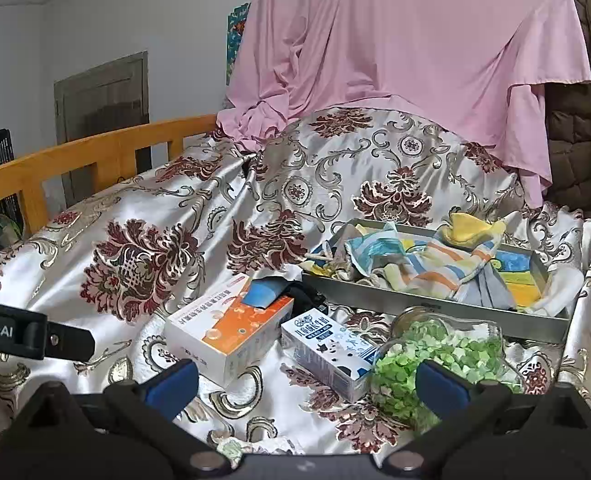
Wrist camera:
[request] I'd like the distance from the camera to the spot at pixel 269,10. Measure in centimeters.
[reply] ~111.1 centimeters
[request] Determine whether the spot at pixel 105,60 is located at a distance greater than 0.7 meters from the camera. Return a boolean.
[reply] True
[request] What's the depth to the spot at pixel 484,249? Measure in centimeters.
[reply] ~39.0 centimeters
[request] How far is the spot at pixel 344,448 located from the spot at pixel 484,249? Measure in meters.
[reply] ~0.300 meters
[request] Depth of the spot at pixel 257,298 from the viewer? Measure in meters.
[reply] ~0.358 meters
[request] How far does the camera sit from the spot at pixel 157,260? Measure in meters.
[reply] ~0.425 meters
